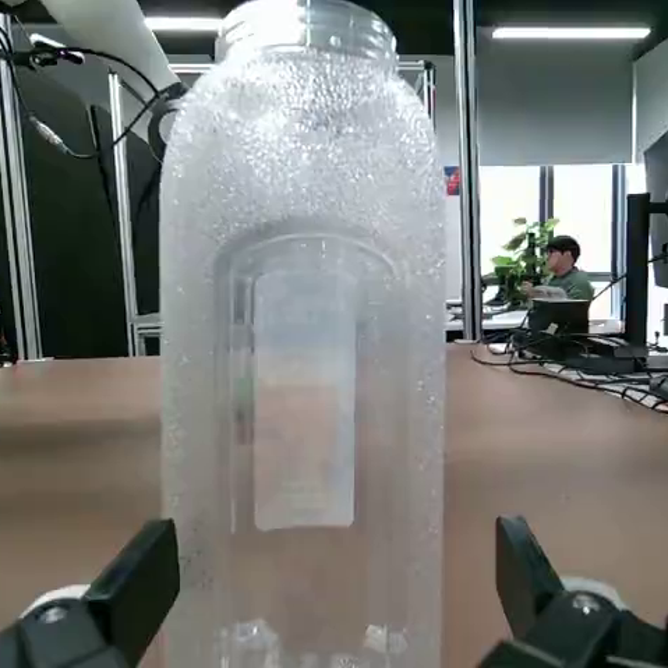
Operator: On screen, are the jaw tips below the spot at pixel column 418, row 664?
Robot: no
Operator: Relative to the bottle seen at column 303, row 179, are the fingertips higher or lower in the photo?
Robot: lower
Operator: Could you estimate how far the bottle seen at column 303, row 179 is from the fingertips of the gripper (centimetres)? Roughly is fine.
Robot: 10
